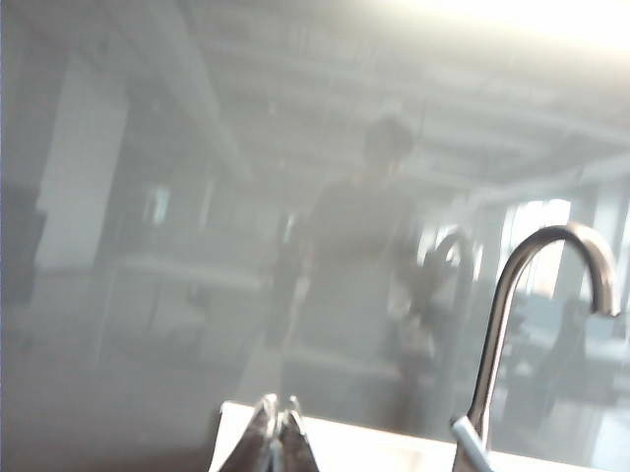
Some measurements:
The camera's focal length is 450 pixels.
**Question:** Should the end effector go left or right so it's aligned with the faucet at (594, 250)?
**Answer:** right

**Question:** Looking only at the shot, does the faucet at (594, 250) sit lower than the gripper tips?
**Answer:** no

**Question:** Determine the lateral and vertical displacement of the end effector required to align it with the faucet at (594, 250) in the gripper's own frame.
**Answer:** right by 10.5 inches / down by 5.6 inches

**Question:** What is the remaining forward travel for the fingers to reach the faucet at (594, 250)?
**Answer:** ~12.2 inches

